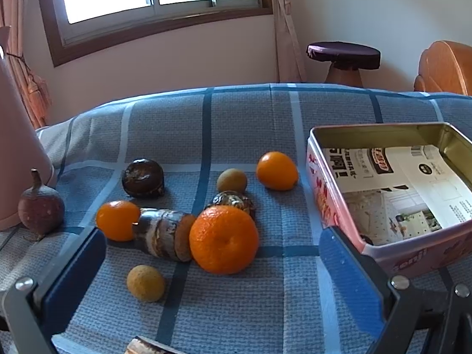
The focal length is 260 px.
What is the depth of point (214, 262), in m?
0.156
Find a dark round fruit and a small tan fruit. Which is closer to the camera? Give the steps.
Dark round fruit: pixel (143, 177), depth ≈ 24.8 cm
Small tan fruit: pixel (146, 282), depth ≈ 14.9 cm
Comparison: 14.9 < 24.8
Closer to the camera: small tan fruit
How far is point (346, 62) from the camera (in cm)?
161.3
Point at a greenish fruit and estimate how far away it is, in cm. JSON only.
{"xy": [231, 180], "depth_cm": 23.3}
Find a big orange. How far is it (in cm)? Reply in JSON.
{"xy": [223, 239], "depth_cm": 15.8}
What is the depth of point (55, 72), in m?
0.861
